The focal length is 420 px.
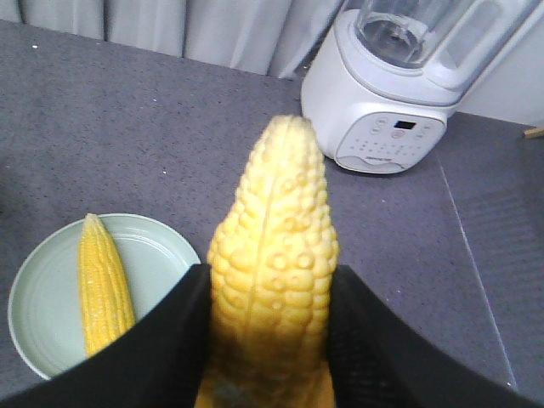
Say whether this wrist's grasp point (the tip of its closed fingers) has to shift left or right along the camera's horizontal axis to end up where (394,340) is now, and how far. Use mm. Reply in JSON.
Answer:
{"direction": "right", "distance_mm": 23}

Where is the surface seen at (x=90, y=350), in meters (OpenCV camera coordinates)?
(-0.169, 0.151, 0.397)

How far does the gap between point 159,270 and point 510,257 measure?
0.542 metres

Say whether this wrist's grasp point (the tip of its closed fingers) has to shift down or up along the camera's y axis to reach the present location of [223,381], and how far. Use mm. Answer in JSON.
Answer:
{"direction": "down", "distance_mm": 21}

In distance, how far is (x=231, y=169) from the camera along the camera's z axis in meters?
0.615

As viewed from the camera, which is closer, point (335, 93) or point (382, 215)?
point (335, 93)

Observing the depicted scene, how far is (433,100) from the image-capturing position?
572mm

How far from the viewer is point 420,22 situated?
619 mm

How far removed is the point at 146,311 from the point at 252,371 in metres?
0.377

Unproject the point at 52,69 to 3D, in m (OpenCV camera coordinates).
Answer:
(-0.321, -0.177, 0.621)

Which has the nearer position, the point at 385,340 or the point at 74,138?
the point at 385,340

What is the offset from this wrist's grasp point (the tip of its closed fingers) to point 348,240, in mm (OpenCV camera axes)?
(110, 44, 484)

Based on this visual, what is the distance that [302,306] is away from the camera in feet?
0.348

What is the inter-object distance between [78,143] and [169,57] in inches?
9.08

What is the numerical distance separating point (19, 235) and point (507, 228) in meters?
0.715

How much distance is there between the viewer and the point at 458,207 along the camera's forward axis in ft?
2.315

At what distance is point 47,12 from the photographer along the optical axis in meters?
0.654

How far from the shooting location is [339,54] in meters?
0.578

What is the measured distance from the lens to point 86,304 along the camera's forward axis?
1.364 ft

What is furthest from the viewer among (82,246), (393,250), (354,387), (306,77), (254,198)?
(306,77)

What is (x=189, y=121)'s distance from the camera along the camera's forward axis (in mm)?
642

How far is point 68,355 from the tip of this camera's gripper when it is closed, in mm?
378

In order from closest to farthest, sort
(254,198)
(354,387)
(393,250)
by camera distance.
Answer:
1. (354,387)
2. (254,198)
3. (393,250)

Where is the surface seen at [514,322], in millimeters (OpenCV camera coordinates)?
(347, 190, 606)

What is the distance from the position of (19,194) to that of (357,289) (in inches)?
20.19

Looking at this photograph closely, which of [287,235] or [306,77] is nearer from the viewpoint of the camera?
[287,235]
